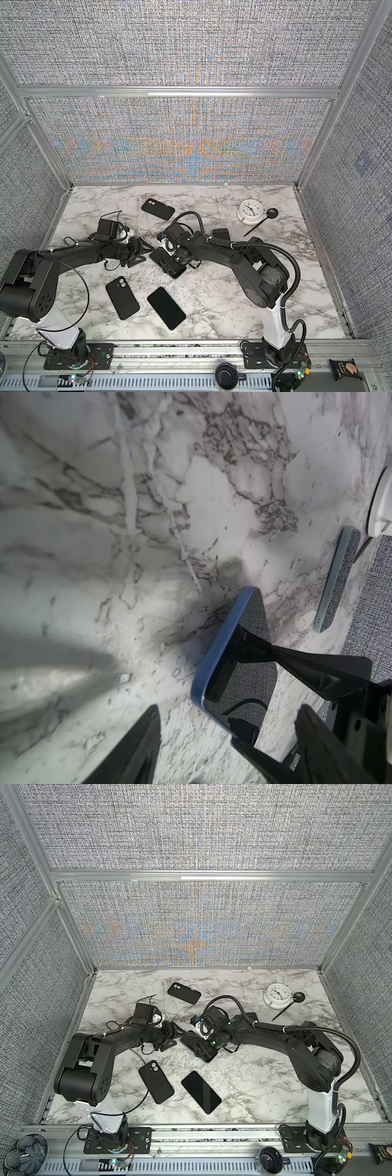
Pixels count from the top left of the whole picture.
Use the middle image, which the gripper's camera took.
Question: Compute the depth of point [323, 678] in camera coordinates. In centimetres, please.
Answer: 16.7cm

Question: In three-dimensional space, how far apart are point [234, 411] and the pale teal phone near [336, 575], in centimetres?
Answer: 25.5cm

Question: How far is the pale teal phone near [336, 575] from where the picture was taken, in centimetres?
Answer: 27.9cm

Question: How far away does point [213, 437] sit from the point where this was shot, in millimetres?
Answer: 101mm

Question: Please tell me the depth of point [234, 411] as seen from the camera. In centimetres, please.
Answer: 10.4cm

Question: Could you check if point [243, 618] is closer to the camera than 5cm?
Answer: nope

